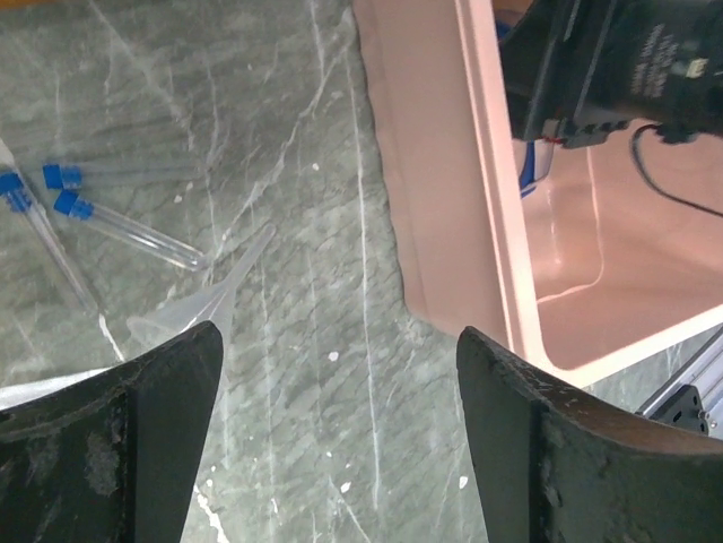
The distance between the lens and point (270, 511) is 12.6 inches.
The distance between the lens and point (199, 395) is 5.0 inches.
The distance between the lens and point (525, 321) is 9.0 inches.
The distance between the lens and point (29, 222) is 10.2 inches.
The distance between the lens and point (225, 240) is 12.1 inches.
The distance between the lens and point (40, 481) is 2.5 inches.
